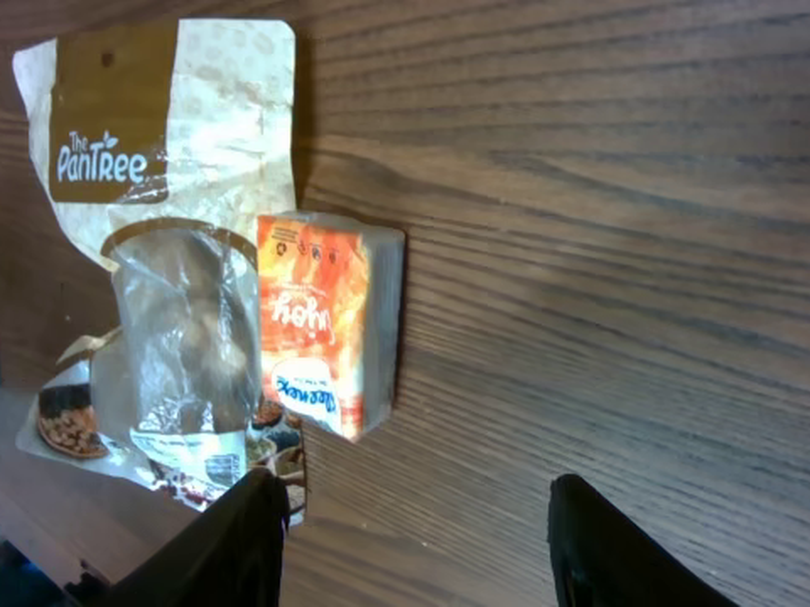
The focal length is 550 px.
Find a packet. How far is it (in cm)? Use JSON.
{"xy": [329, 258], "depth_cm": 18.0}
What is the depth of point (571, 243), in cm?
16.3
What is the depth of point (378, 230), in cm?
18.8
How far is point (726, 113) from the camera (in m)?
0.13
